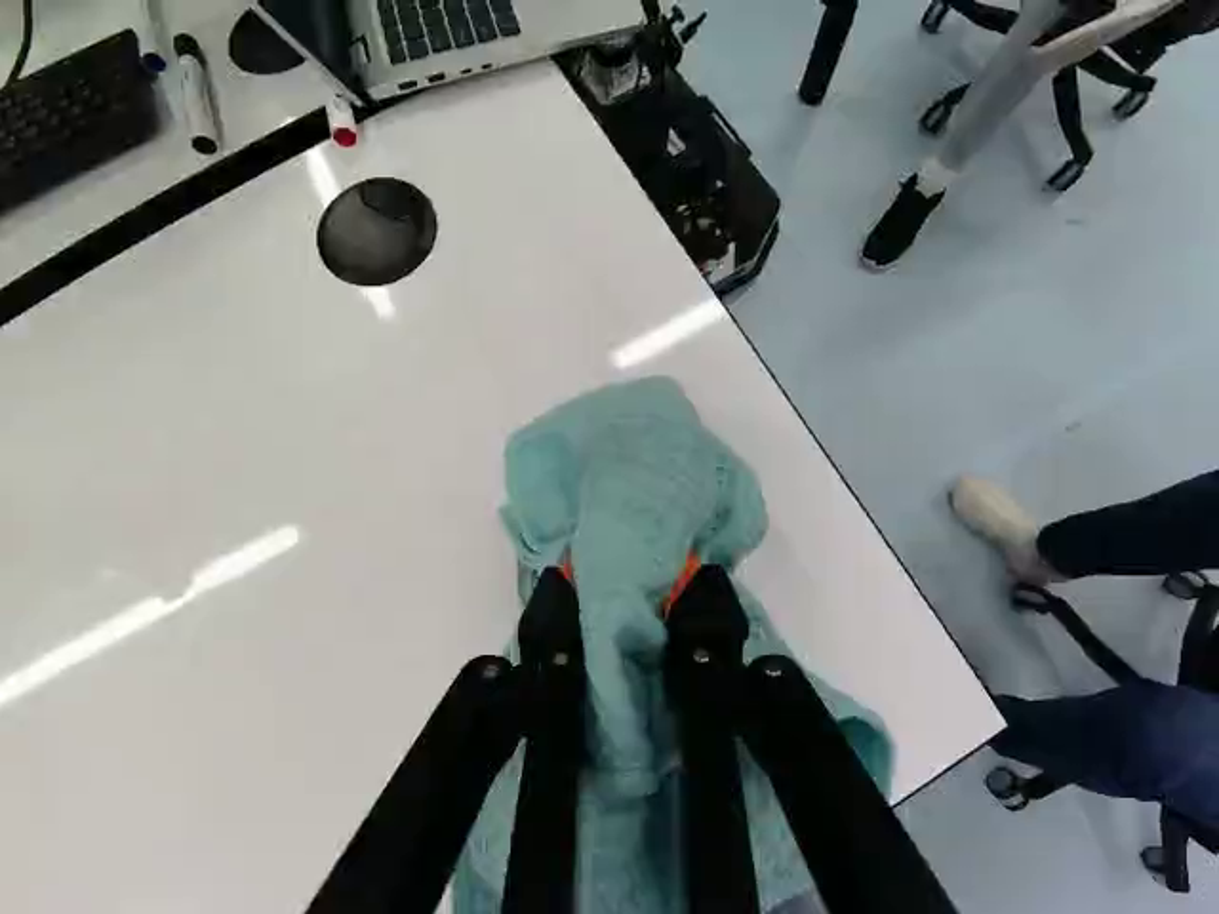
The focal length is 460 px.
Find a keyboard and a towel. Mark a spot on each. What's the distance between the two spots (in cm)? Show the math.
Keyboard: at (421, 29), depth ~ 34.5 cm
Towel: at (667, 475), depth ~ 13.9 cm
Offset across the image ~ 38.6 cm
Depth offset = 34.5 - 13.9 = 20.6 cm
Total distance = sqrt(offset across the image**2 + depth offset**2) = sqrt(38.6**2 + 20.6**2) = 43.8 cm
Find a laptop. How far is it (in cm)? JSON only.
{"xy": [378, 48], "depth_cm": 34.2}
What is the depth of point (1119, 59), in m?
1.123
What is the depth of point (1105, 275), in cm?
118.7
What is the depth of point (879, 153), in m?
1.264
